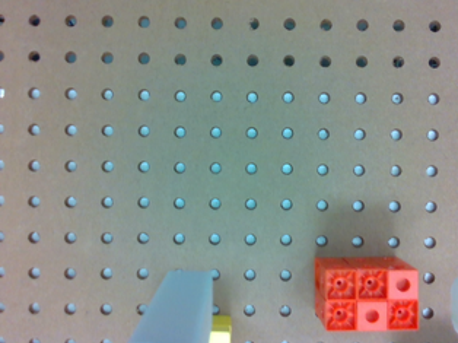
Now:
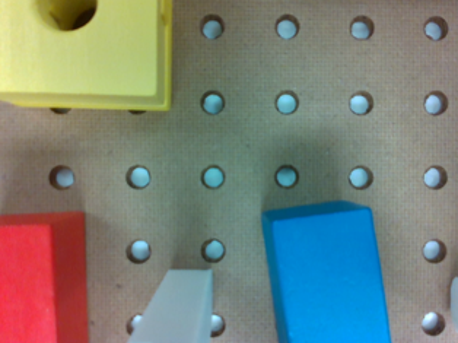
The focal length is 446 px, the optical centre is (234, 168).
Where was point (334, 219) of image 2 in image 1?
out of view
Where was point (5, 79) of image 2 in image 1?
out of view
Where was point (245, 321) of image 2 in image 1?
out of view
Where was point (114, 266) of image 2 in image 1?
out of view
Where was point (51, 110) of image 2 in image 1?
out of view
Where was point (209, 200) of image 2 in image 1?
out of view
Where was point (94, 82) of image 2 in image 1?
out of view
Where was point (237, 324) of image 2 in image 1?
out of view
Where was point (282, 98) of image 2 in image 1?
out of view
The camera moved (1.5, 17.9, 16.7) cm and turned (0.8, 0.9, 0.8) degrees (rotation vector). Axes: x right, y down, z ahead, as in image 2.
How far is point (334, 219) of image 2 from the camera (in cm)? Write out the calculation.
Match in image 1: out of view, so can't triangulate
Estimated depth ~ 12.4 cm
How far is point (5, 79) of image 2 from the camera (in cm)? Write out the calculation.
Match in image 1: out of view, so can't triangulate
Estimated depth ~ 12.0 cm
